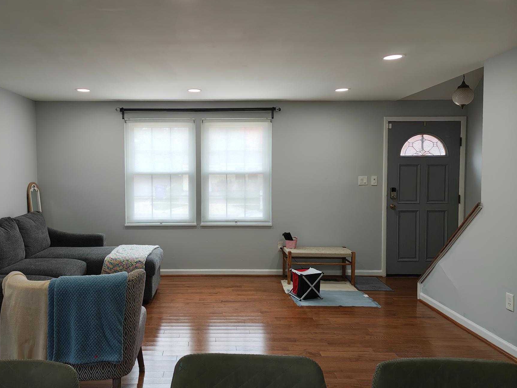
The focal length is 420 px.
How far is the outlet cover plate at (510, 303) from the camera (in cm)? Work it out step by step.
Endpoints: (510, 293), (509, 311)
True span: about 12.9 cm
Span in the image = sqrt((510 - 509)^2 + (311 - 293)^2) = 18 px
Depth = focal length * true span / span in the image = 420 * 12.9 / 18 = 301.0 cm
